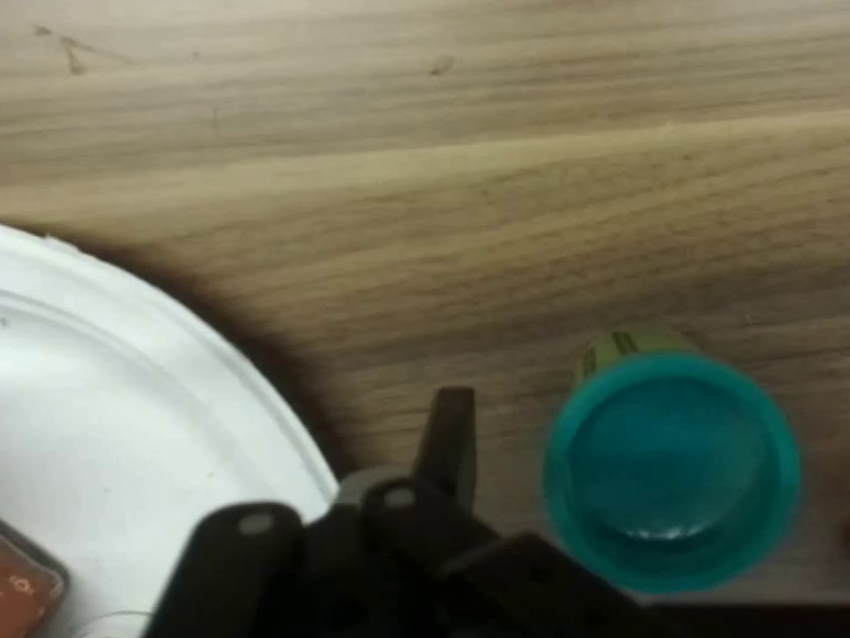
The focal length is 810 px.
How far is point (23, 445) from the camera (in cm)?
21.6
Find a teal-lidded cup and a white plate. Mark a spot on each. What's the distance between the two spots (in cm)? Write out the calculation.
Teal-lidded cup: pixel (672, 469), depth ≈ 16.3 cm
White plate: pixel (121, 423), depth ≈ 21.4 cm
Difference across the image ≈ 13.8 cm
Depth difference = 21.4 - 16.3 = 5.1 cm
Straight-line distance = √(difference across the image² + depth difference²) = √(13.8² + 5.1²) = 14.7 cm
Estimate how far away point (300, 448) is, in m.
0.19
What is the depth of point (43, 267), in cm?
18.5
